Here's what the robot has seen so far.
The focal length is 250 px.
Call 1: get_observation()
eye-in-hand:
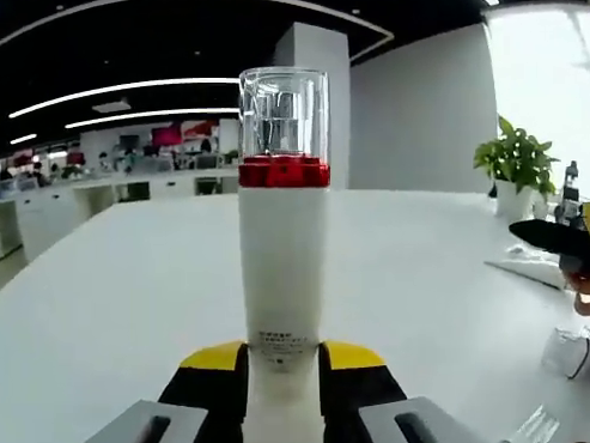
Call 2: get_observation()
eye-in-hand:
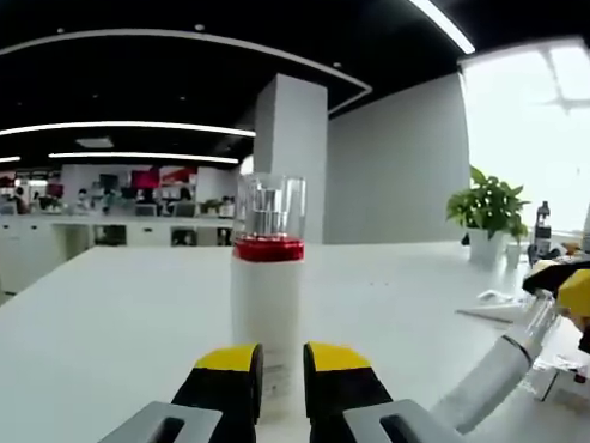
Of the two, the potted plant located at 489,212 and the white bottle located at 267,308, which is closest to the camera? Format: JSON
{"answer": "white bottle"}
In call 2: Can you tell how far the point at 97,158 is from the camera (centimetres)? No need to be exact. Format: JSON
{"answer_cm": 384}
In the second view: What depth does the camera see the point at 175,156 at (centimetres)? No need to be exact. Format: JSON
{"answer_cm": 474}
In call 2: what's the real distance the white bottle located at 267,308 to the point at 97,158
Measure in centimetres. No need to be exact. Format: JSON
{"answer_cm": 556}
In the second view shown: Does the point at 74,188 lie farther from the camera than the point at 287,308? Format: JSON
{"answer": true}
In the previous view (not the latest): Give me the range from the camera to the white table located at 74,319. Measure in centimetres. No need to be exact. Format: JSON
{"answer_cm": 15}
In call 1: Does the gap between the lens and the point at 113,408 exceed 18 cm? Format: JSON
{"answer": false}
